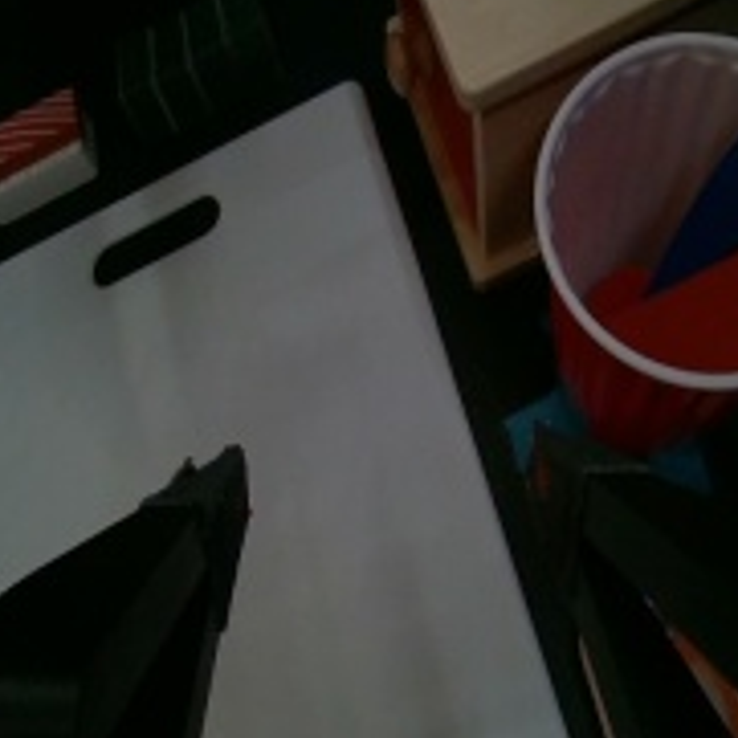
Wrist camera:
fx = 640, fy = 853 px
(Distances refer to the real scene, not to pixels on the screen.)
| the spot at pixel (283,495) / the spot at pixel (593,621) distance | 21.7 cm |
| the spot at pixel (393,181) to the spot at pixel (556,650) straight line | 21.2 cm |
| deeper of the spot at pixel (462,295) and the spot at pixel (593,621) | the spot at pixel (462,295) |
